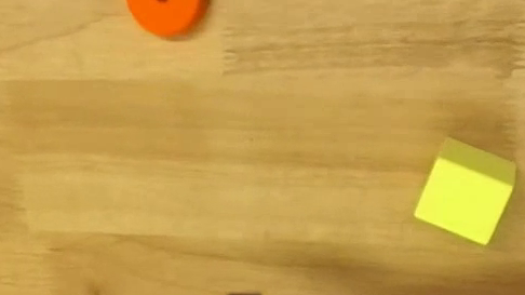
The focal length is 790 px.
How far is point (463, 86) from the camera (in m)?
0.349
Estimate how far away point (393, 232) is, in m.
0.372
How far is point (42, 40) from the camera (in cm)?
38.0
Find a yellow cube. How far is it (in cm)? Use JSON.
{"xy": [468, 189], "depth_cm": 33.2}
